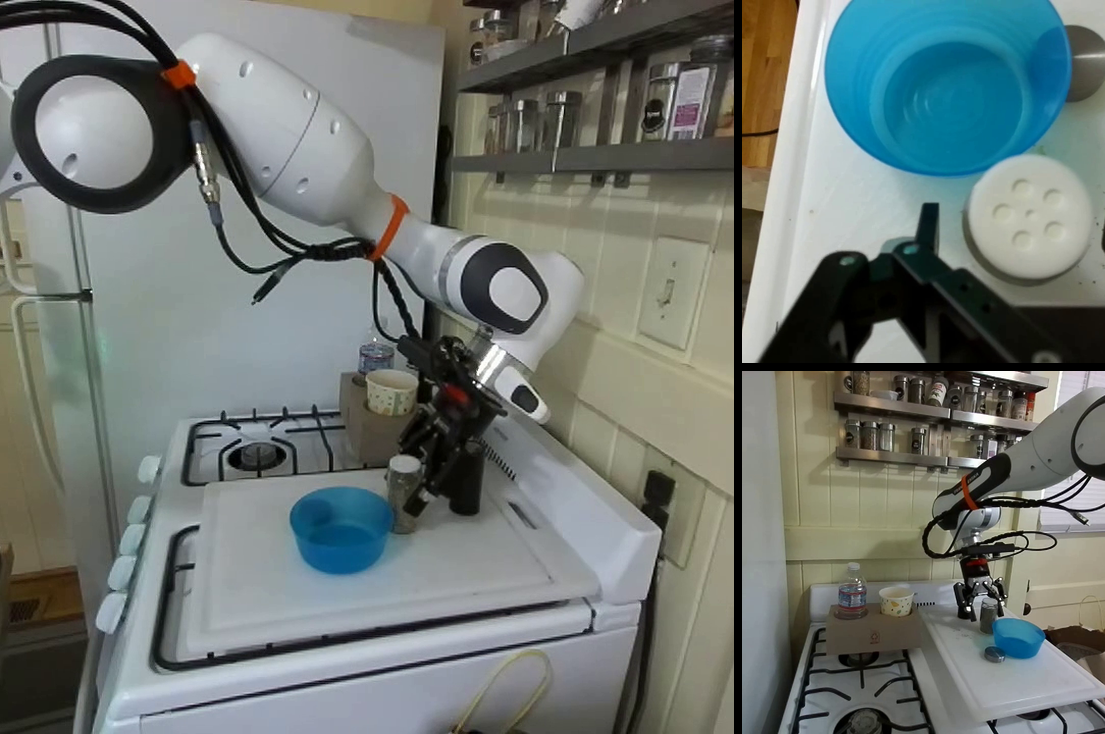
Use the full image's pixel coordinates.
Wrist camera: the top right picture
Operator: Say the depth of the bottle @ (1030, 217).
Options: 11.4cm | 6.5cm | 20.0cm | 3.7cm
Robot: 11.4cm
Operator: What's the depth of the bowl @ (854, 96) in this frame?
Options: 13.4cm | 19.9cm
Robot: 19.9cm
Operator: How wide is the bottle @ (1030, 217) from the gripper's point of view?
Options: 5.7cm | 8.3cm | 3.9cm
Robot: 3.9cm
